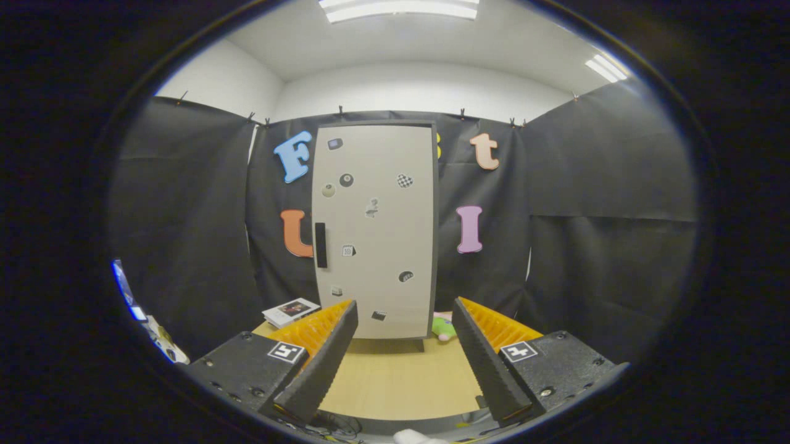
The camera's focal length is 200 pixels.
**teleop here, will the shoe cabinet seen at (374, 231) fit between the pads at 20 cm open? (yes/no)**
no

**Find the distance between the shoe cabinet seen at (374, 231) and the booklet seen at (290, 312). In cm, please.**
60

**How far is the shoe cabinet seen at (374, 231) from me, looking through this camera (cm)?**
61

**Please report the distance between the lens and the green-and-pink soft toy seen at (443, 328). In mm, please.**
746

